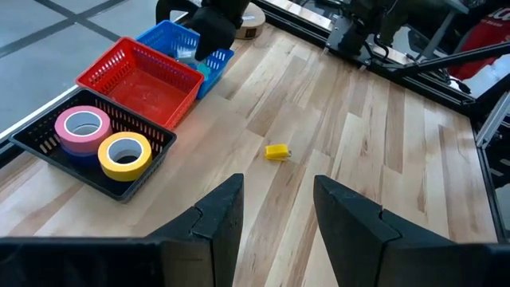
Along the gripper's pointing direction, the pink tape roll seen at (83, 126) lies ahead of the fingertips by 24 centimetres.
To center on the yellow tape roll seen at (125, 153), the arm must translate left.
The yellow tape roll seen at (125, 153) lies ahead of the gripper tips, along the gripper axis, by 22 centimetres.
